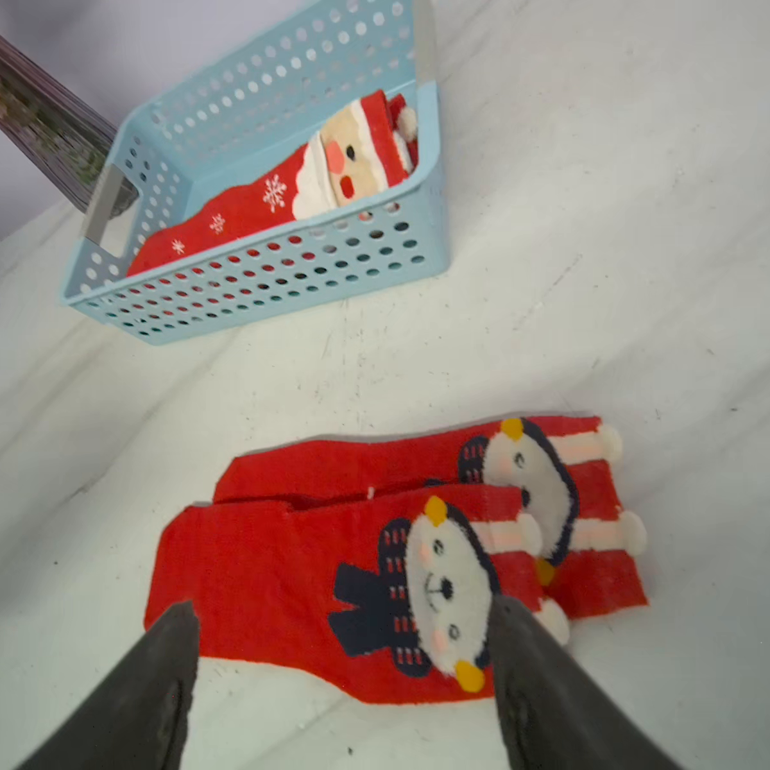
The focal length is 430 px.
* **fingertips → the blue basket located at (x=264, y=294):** 245 millimetres
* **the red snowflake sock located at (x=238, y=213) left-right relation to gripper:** Left
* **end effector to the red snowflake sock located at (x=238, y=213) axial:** 286 millimetres
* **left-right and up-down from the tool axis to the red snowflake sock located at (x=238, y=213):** 80 millimetres to the left, 44 millimetres up
